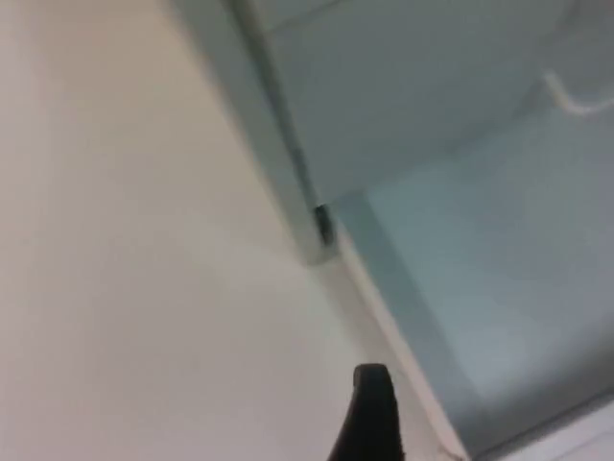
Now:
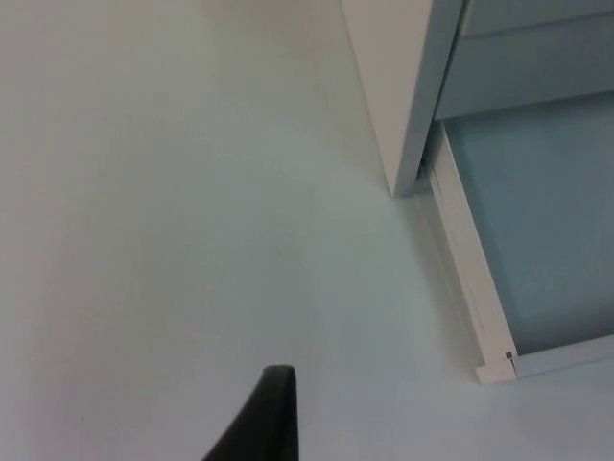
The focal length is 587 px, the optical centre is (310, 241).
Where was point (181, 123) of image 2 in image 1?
[53, 232]
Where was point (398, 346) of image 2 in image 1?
hidden
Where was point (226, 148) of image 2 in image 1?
[110, 251]
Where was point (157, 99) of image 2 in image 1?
[21, 209]
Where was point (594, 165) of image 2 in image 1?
[520, 177]
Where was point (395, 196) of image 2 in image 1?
[310, 264]
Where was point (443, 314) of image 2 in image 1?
hidden
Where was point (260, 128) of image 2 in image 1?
[143, 217]
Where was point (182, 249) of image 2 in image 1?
[85, 387]
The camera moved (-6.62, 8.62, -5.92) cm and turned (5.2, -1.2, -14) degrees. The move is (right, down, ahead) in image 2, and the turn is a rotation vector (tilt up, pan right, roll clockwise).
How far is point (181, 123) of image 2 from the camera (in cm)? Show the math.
In image 1: (53, 232)
Lens distortion: small
Without the rotation = (53, 232) rotated by (-5.2, 1.2, 14) degrees = (71, 225)
Parallax in x = 71 - 181 = -110 px
Pixels from centre = 71 - 310 = -239 px
Depth = (focal length × move right - pixels from centre × move ahead) / parallax = (587 × (-6.62) - (-239) × (-5.92)) / (-110) = (-3885.94 - 1414.88) / (-110) = -5300.82 / (-110) = 48.2 cm
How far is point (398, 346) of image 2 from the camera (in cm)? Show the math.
In image 1: hidden, so can't triangulate
Depth by eye ≈ 40.8 cm
